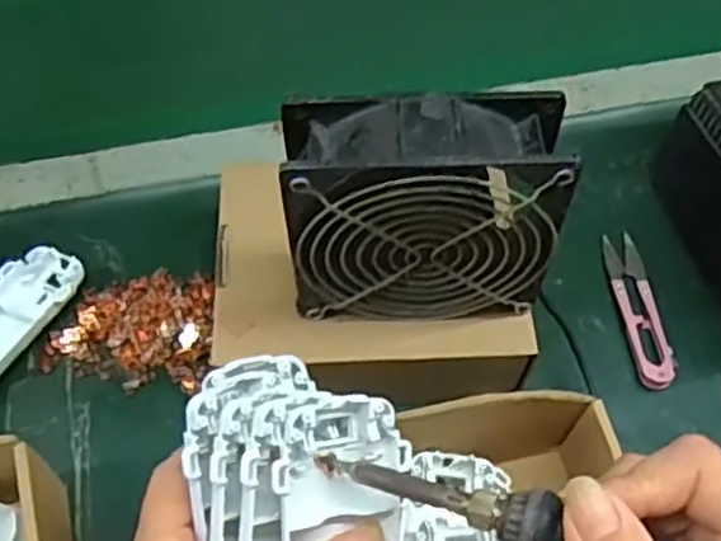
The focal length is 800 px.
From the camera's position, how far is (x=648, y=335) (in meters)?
0.46

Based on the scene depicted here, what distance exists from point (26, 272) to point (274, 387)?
0.764 feet

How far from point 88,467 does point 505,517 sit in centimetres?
24.6

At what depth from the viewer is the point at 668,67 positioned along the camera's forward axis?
57.3 cm

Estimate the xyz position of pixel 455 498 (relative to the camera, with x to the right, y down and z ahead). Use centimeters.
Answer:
(3.2, 7.6, 26.8)

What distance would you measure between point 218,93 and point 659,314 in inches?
19.07

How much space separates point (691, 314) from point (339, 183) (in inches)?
10.45

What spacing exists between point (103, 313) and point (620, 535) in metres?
0.32

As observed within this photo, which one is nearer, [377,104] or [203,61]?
[377,104]

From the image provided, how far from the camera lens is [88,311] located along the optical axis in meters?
0.46

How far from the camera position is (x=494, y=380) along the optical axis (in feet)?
1.41

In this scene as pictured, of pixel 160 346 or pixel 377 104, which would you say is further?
pixel 160 346

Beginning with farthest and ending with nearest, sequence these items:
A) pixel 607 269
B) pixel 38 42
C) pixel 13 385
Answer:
1. pixel 38 42
2. pixel 607 269
3. pixel 13 385

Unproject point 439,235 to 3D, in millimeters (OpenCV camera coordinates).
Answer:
(35, -15, 348)

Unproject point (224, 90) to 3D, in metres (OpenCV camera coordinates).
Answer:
(-0.132, -0.174, 0.781)

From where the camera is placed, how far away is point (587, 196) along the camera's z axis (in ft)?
1.72

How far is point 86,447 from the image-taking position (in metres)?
0.42

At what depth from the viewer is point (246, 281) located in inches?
16.42

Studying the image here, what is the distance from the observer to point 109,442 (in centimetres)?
42.4

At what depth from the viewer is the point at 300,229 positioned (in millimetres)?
346

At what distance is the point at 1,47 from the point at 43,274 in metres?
0.32

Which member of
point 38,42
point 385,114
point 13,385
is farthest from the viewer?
point 38,42

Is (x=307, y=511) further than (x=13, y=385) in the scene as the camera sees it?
No
